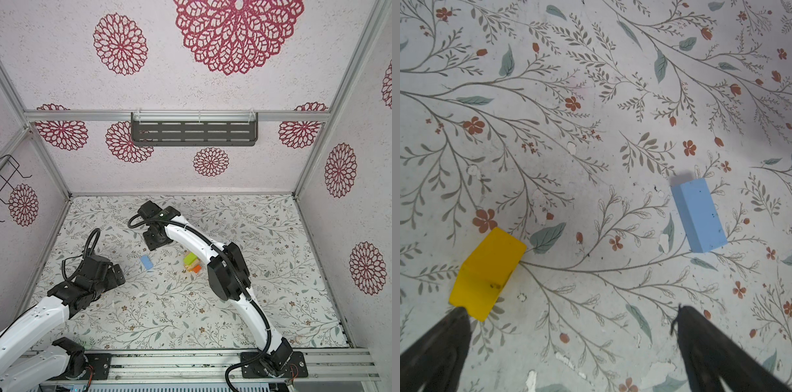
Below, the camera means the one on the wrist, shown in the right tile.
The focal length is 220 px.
the yellow wood block at x=487, y=273 lateral offset from jaws:
Left by 55 mm.
forward gap from the fingertips along the approach axis to the yellow wood block at x=487, y=273:
44 mm.
